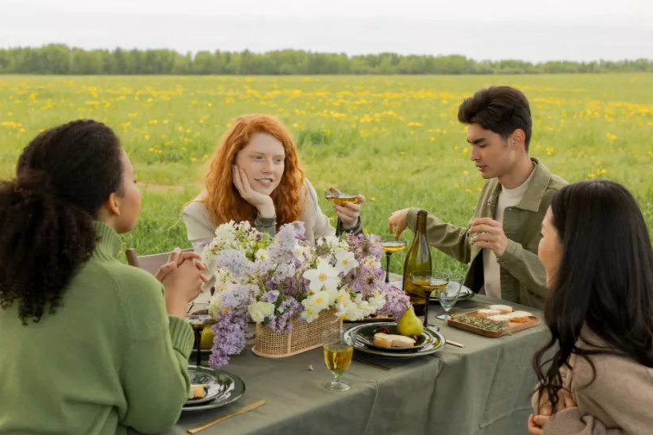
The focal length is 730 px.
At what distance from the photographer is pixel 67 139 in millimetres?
1757

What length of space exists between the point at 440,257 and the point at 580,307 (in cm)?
446

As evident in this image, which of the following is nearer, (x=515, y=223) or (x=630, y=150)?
(x=515, y=223)

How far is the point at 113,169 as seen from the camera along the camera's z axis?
1810mm

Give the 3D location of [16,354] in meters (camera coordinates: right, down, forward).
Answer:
(-0.73, 0.32, 1.71)

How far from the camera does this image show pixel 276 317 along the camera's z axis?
2287 mm

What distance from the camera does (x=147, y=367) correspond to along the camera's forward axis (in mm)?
1721

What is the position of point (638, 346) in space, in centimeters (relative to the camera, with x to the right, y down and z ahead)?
(80, 33, 188)

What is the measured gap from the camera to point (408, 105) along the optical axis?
1366cm

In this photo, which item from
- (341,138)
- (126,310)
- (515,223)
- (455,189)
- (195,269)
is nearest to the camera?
(126,310)

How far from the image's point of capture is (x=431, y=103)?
1392cm

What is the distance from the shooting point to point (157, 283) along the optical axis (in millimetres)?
1794

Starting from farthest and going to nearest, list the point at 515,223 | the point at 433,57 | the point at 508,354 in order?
the point at 433,57
the point at 515,223
the point at 508,354

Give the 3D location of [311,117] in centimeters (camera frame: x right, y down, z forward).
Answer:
(-24, -160, 1169)

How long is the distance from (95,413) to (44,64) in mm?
9740

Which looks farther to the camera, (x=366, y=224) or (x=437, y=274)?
(x=366, y=224)

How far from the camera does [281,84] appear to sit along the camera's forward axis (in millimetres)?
14688

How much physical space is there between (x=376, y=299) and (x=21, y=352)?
3.73 ft

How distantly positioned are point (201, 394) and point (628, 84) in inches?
698

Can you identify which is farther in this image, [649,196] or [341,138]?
[341,138]

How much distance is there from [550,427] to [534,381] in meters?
0.83

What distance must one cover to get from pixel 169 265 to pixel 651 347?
1.35 metres

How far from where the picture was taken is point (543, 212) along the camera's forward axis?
11.1ft
